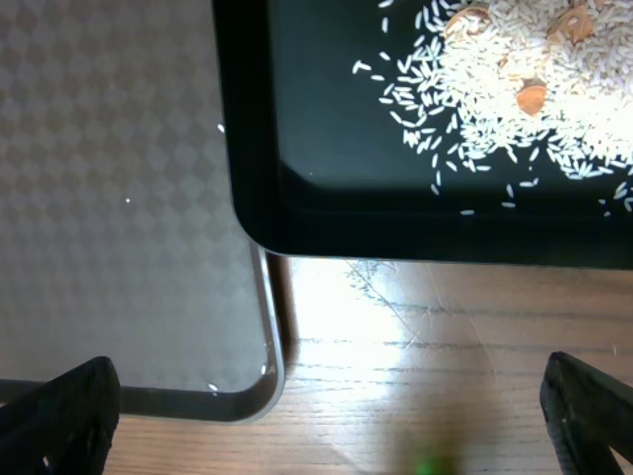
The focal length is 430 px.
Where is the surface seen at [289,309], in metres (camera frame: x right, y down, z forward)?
(-0.016, 0.043, 0.255)

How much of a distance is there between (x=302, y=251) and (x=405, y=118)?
0.080m

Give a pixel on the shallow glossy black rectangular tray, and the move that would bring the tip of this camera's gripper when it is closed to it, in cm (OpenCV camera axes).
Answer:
(339, 198), offset (1.1, -5.5, 12.9)

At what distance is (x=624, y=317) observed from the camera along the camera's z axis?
0.214 metres

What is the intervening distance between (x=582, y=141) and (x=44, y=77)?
280mm

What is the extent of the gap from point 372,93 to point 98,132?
0.155 meters

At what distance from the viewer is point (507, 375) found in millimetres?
238

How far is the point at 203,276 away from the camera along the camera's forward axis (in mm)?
257

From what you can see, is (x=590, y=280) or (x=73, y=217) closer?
(x=590, y=280)

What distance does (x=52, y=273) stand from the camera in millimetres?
283

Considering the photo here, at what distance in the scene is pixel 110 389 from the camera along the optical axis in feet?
0.311

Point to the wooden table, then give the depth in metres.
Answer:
[433,345], 0.242 metres

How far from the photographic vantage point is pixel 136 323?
0.281 m

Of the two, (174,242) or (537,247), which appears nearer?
(537,247)

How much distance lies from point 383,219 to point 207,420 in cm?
17.9

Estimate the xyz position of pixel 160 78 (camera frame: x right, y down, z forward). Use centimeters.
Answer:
(-8.2, -8.3, 22.4)

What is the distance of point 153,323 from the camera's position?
0.912 ft

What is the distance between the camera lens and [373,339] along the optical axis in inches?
9.81

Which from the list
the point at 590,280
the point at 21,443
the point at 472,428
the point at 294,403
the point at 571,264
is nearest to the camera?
the point at 21,443
